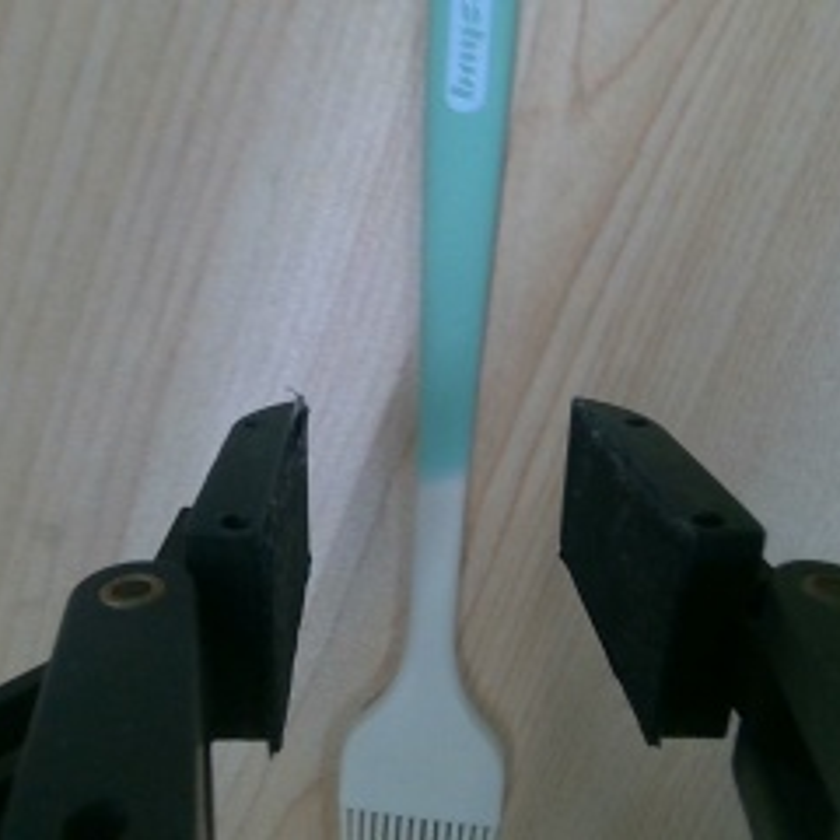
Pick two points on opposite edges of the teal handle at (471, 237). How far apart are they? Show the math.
Actual size ≈ 1.3 cm
Endpoints: (426, 235), (496, 239)
Size in pixels = √((496 - 426)² + (239 - 235)²) = 70 px
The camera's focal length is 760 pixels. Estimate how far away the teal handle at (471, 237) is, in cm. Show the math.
Distance from the camera = focal length × actual size / size in pixels = 760 × 1.3 / 70 = 14.1 cm
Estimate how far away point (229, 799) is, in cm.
15.9
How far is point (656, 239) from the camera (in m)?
0.135
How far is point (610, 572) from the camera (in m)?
0.089
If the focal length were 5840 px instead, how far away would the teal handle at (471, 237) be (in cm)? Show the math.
Distance from the camera = focal length × actual size / size in pixels = 5840 × 1.3 / 70 = 108.5 cm
